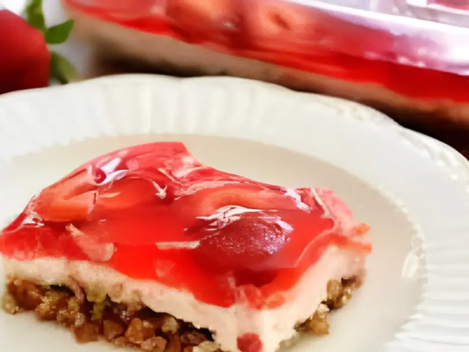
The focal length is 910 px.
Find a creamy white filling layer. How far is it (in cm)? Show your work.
Location: (200, 311)
Opposite edges: (6, 275), (361, 272)
Apparent size = sqrt((361 - 6)^2 + (275 - 272)^2) = 355 px
True size: about 8.8 cm
Depth = focal length * true size / apparent size = 910 * 8.8 / 355 = 22.6 cm
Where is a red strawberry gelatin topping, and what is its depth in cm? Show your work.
Location: (179, 227)
Opposite edges: (24, 210), (368, 246)
Apparent size = sqrt((368 - 24)^2 + (246 - 210)^2) = 346 px
True size: about 8.7 cm
Depth = focal length * true size / apparent size = 910 * 8.7 / 346 = 22.9 cm
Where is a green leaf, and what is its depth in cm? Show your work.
Location: (62, 69)
Opposite edges: (51, 51), (74, 82)
Apparent size = sqrt((74 - 51)^2 + (82 - 51)^2) = 39 px
True size: about 1.5 cm
Depth = focal length * true size / apparent size = 910 * 1.5 / 39 = 35.0 cm
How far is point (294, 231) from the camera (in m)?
0.224
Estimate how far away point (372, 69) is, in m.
0.306
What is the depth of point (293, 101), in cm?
30.3
